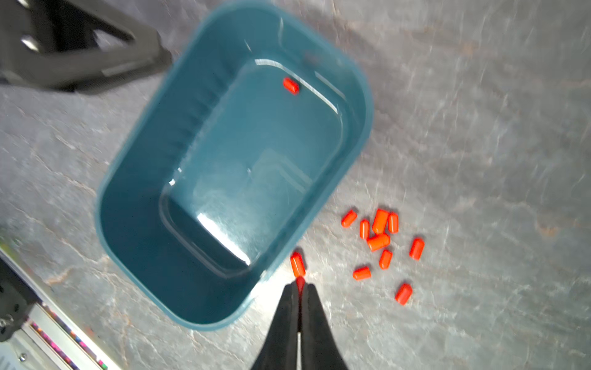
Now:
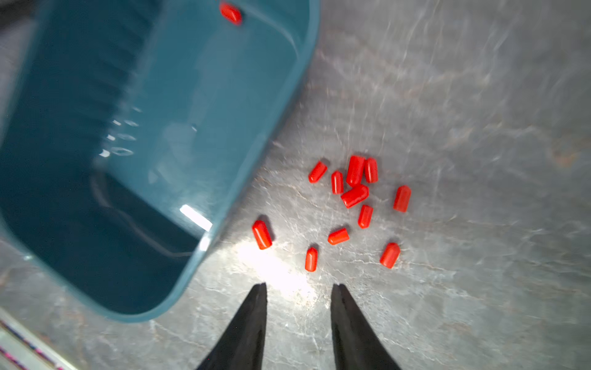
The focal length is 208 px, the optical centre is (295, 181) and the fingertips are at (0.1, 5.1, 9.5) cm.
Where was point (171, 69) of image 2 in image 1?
[236, 122]
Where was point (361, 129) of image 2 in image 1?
[387, 187]
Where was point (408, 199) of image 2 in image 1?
[422, 250]
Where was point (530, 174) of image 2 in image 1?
[521, 240]
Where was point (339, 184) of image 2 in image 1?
[367, 230]
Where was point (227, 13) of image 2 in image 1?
[287, 85]
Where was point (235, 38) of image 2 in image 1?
[291, 105]
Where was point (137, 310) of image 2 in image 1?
[203, 322]
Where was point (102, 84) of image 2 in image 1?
[183, 130]
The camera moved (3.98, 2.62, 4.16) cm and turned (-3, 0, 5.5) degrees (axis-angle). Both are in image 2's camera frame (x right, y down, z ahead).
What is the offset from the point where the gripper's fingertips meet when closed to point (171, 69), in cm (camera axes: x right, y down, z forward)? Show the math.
Same point in image 1: (236, 122)
Lens distortion: small
Without the rotation = (236, 122) rotated by (3, 0, -5.5) degrees = (229, 116)
Parallax in x = 229 − 171 = 58 px
Pixels from centre = 229 − 295 = -66 px
Depth = (focal length × move right − pixels from centre × move ahead) / parallax = (208 × 3.98 − (-66) × 4.16) / 58 = (827.84 − (-274.56)) / 58 = 1102.4 / 58 = 19.0 cm
Right of the camera ≈ -11.4 cm
Down from the camera ≈ -9.5 cm
From the fingertips = (right, down, depth) − fingertips = (-11.4, -9.5, 19.0) − (0.1, 5.1, 9.5) = (-11.5, -14.6, 9.5) cm
Is that point where the fingertips would close? no
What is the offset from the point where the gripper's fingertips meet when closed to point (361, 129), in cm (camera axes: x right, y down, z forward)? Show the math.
Same point in image 1: (387, 187)
Lens distortion: small, but non-square pixels can throw off triangulation
Depth by eye ≈ 17.4 cm
Right of the camera ≈ 5.5 cm
Down from the camera ≈ -4.0 cm
From the fingertips = (right, down, depth) − fingertips = (5.5, -4.0, 17.4) − (0.1, 5.1, 9.5) = (5.4, -9.1, 7.9) cm
Is that point where the fingertips would close? no
